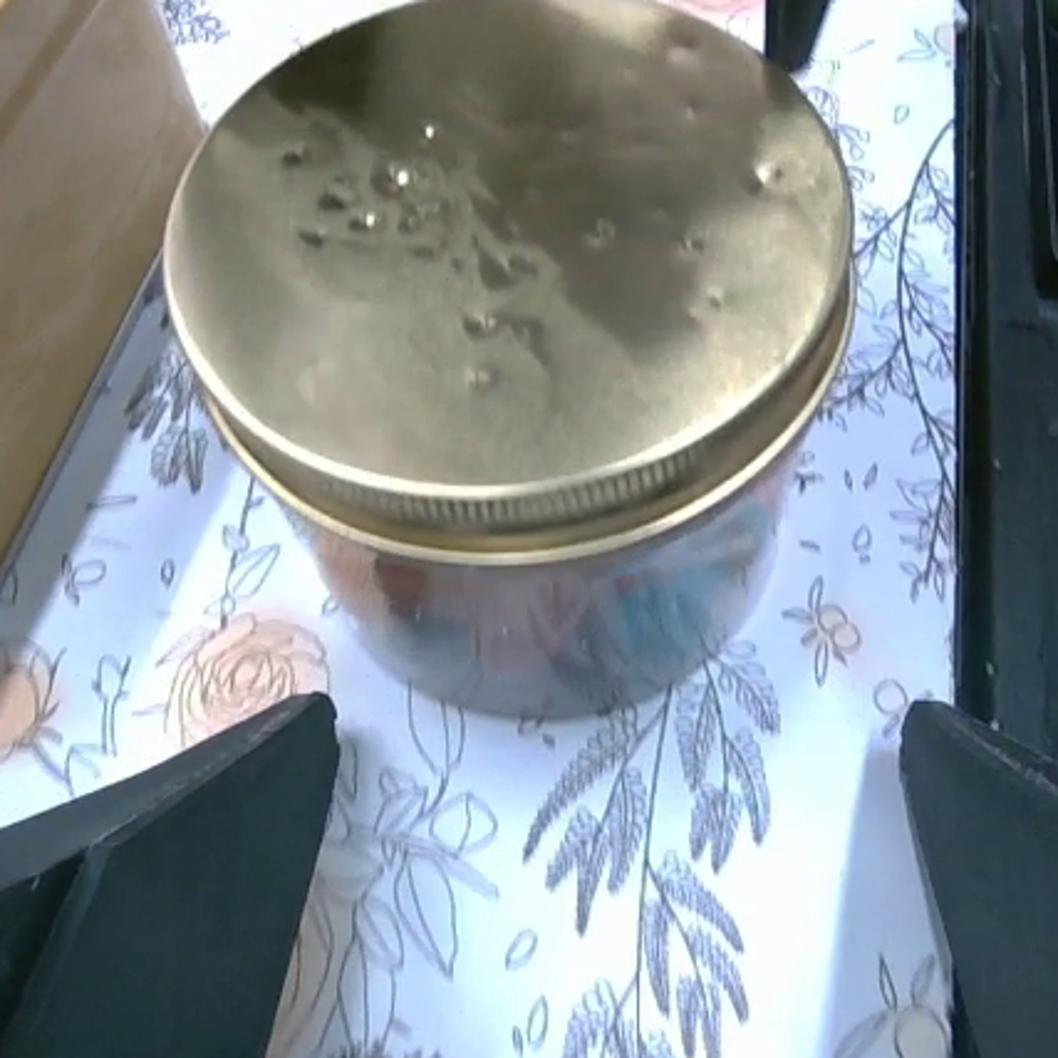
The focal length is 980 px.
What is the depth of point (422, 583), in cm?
11.3
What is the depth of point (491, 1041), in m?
0.134
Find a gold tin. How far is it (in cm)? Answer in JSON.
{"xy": [506, 258], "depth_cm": 11.0}
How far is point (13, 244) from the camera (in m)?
0.156
